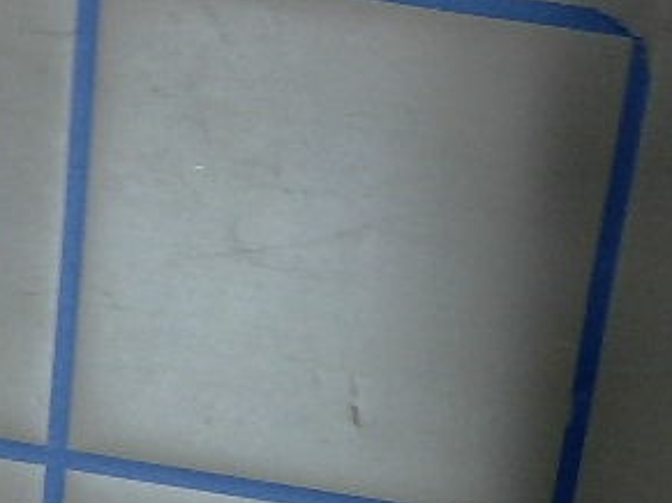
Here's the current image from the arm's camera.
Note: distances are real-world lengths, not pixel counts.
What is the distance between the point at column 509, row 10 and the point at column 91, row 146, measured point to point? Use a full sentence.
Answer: The actual distance between the point at column 509, row 10 and the point at column 91, row 146 is close to 19.6 centimetres.
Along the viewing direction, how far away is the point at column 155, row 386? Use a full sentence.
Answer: The point at column 155, row 386 has a depth from the camera of 51.2 centimetres.
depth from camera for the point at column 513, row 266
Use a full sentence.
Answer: The point at column 513, row 266 appears at a camera distance of 48.3 centimetres.
